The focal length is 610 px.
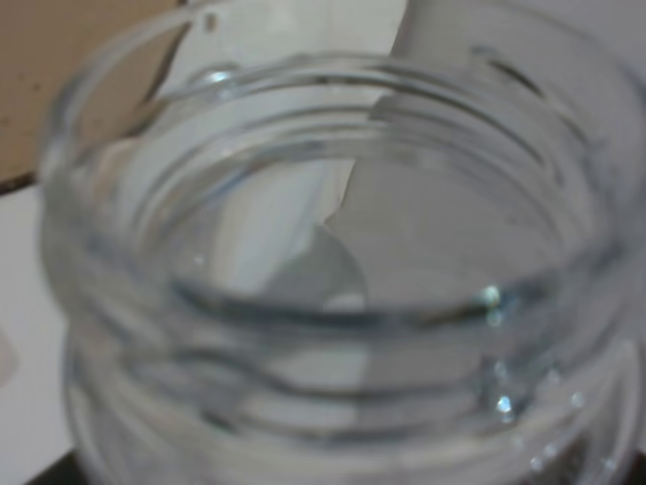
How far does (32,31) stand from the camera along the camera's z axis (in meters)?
0.180

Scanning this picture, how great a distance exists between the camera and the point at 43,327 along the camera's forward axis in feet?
0.784

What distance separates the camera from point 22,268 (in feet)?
0.717

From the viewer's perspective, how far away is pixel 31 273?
0.732ft

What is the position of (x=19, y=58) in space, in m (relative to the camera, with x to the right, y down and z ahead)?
(-0.089, -0.054, 0.180)

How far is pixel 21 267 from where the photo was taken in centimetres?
21.8

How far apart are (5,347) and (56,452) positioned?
7.0cm

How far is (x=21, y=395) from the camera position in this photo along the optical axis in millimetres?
241

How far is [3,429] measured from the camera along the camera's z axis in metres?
0.239

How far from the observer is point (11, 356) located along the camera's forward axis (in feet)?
0.753

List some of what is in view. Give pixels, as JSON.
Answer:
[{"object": "little water", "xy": [304, 274]}]

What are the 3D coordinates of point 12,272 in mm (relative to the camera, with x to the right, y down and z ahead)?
(-109, 10, 216)
